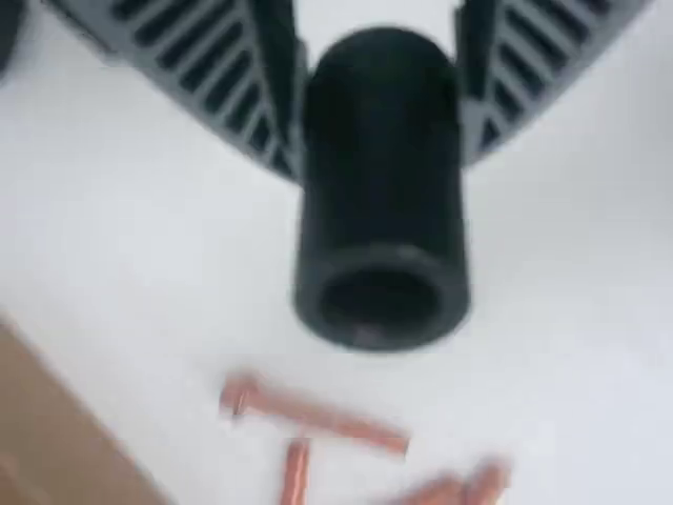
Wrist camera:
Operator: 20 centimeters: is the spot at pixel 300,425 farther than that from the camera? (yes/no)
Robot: yes
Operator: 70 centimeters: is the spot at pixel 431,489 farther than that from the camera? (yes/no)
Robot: no
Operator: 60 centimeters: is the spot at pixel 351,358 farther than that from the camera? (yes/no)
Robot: no
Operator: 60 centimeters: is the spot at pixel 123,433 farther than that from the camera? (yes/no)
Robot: no
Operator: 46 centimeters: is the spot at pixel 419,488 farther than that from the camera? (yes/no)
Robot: no
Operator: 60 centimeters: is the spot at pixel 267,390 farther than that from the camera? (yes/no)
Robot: no
